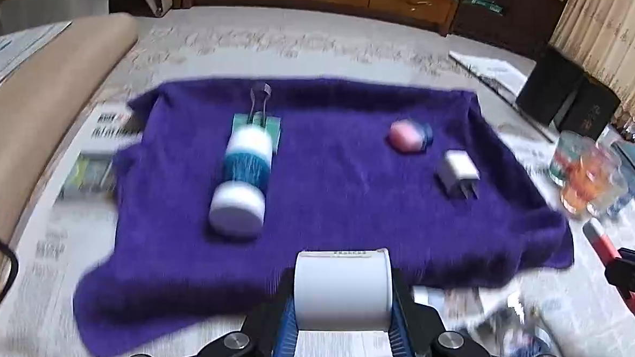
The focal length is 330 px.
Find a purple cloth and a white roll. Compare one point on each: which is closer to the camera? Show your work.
Purple cloth: pixel (339, 190), depth ≈ 25.4 cm
White roll: pixel (342, 290), depth ≈ 9.7 cm
Depths: 9.7 < 25.4
Closer to the camera: white roll
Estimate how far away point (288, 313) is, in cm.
9.0
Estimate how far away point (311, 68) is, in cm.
39.9
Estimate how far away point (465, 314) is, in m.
0.205
